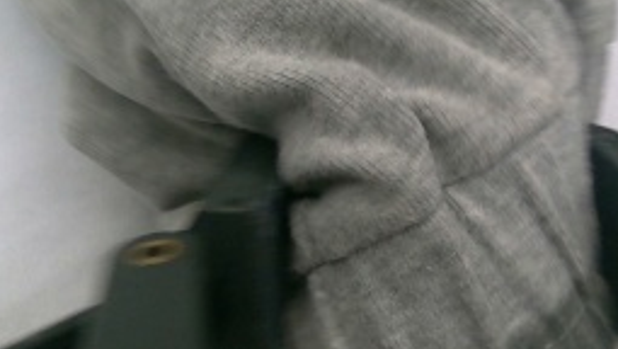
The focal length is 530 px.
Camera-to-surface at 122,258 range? The camera is separated from the surface at 122,258 by 7.5 cm.
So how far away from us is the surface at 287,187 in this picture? The camera is separated from the surface at 287,187 by 8.6 cm.
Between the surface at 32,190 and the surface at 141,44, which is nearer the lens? Of the surface at 141,44 and the surface at 32,190, the shallower in depth is the surface at 141,44.
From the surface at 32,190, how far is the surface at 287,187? The estimated distance from the surface at 287,187 to the surface at 32,190 is 7.9 cm.
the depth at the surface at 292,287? Relative to the camera, the surface at 292,287 sits at a depth of 8.6 cm.
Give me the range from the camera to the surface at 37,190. The surface at 37,190 appears at a camera distance of 13.5 cm.
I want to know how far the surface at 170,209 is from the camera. The camera depth at the surface at 170,209 is 11.6 cm.
